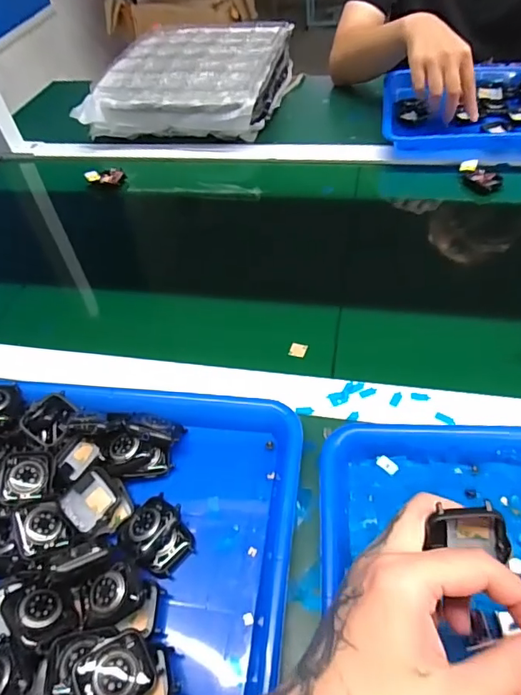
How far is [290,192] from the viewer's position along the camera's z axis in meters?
0.798

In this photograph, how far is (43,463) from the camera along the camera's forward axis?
364mm

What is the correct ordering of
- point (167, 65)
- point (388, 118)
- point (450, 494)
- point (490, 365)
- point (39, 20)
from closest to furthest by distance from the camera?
point (450, 494) < point (490, 365) < point (388, 118) < point (167, 65) < point (39, 20)

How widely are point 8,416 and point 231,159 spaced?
0.520m

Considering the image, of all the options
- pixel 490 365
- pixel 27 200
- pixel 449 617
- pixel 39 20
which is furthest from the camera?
pixel 39 20

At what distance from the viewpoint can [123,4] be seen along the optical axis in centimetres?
162.8

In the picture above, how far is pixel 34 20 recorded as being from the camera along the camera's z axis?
1.617 metres

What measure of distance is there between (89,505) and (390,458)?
0.759 ft

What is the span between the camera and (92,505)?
354 mm

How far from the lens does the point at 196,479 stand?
0.380m

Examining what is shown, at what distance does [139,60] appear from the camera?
776 millimetres

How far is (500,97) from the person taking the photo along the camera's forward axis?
71.9cm

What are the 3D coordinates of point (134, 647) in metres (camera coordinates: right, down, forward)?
(-0.075, 0.178, 0.280)

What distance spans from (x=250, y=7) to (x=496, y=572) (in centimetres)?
197.9

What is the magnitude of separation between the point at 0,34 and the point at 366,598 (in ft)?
6.459

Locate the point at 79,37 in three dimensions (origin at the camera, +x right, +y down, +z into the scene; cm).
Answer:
(-65.6, -112.5, 171.6)

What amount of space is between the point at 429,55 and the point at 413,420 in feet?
1.645

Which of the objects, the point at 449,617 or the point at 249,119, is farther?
the point at 249,119

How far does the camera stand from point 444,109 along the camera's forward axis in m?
0.641

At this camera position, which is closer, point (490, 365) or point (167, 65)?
point (490, 365)

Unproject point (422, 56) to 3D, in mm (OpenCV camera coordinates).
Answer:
(213, -383, 623)

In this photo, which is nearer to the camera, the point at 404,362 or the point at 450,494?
the point at 450,494

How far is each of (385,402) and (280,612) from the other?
0.193m
